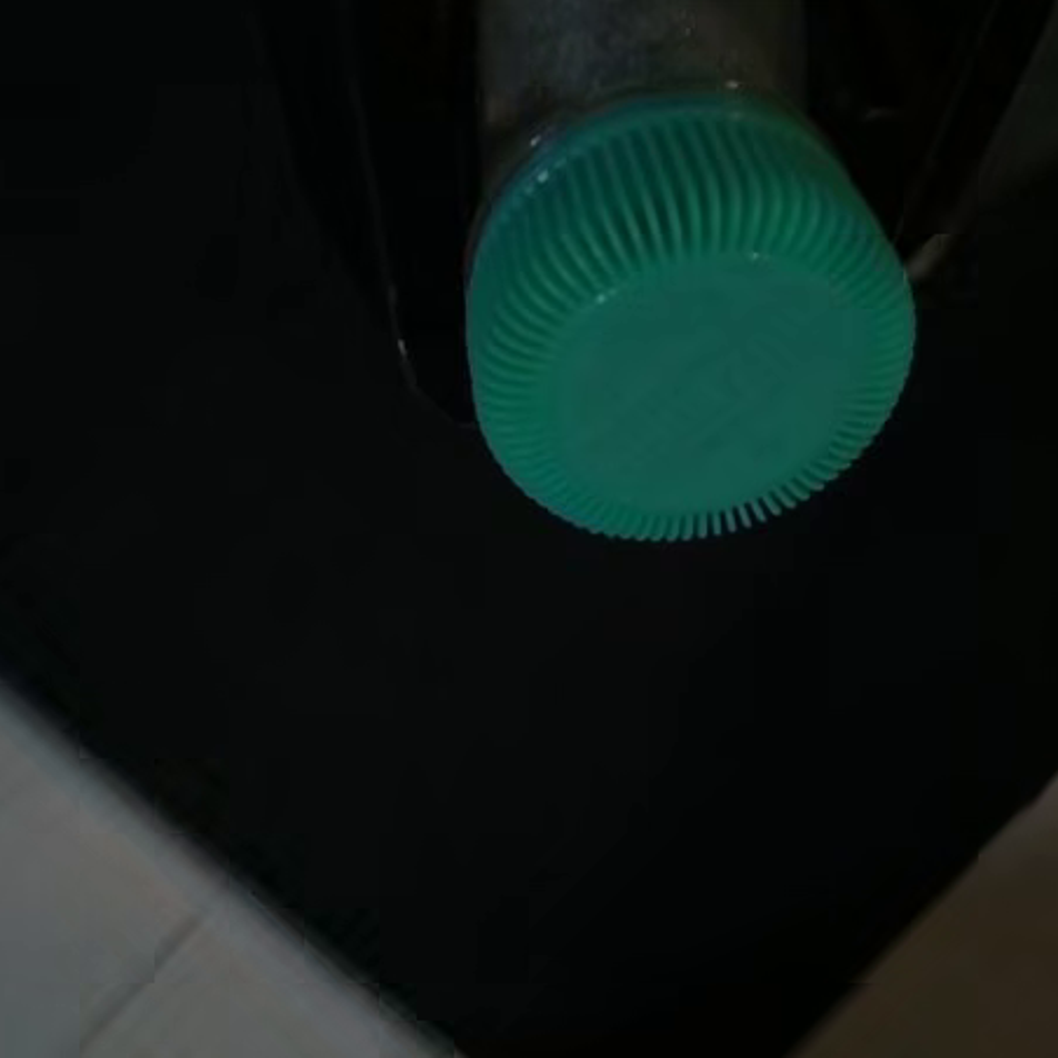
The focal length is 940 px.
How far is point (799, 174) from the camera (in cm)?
6.3
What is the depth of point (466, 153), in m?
0.074
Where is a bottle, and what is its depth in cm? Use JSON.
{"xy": [691, 312], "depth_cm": 6.5}
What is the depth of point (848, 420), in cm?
7.8
